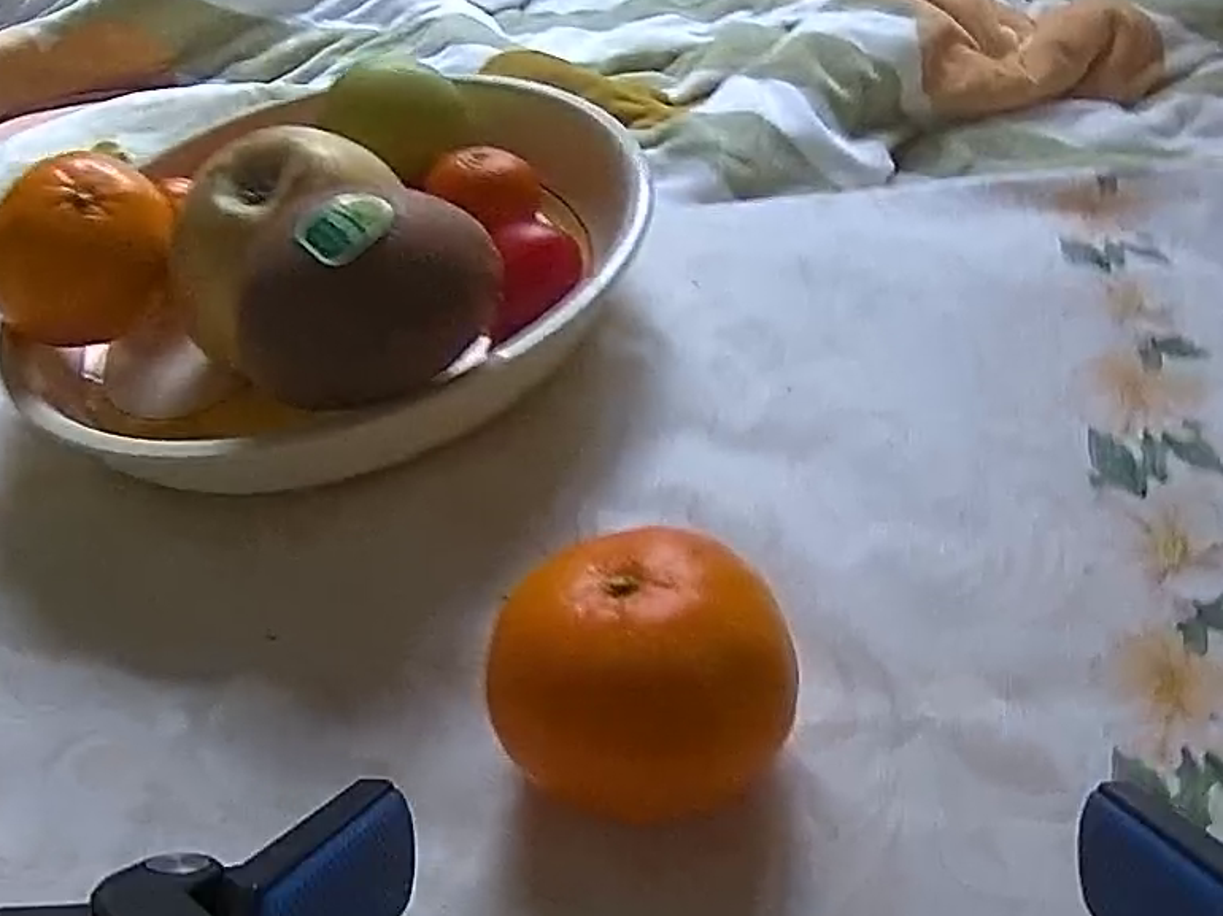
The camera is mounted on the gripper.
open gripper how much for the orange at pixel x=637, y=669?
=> 55 millimetres
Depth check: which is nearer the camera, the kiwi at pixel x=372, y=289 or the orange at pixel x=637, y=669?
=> the orange
